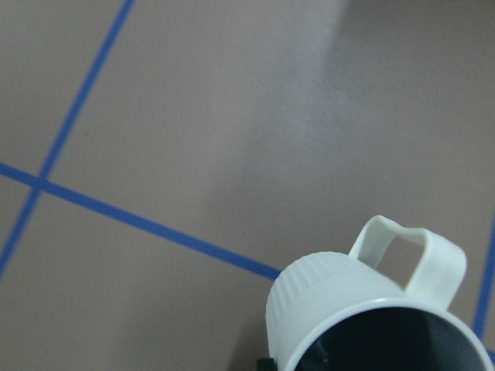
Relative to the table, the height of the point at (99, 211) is 0 mm.
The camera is 322 mm above the table.
